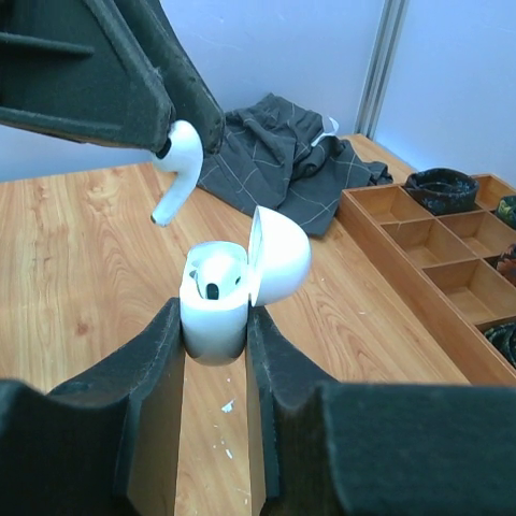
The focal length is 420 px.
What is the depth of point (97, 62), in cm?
11.6
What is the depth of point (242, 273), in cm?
12.9
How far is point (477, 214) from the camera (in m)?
0.559
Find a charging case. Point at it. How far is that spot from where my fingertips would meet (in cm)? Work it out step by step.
Where the fingertips would meet: pixel (217, 310), depth: about 14.9 cm
Charging case: pixel (263, 274), depth: about 11.6 cm
Forward = object depth - fingertip depth = 11.6 - 14.9 = -3.3 cm
Right of the fingertips: about 1.4 cm
Down from the fingertips: about -1.4 cm
Total distance = sqrt(forward^2 + right^2 + down^2) = sqrt((-3.3)^2 + 1.4^2 + (-1.4)^2) = 3.8 cm
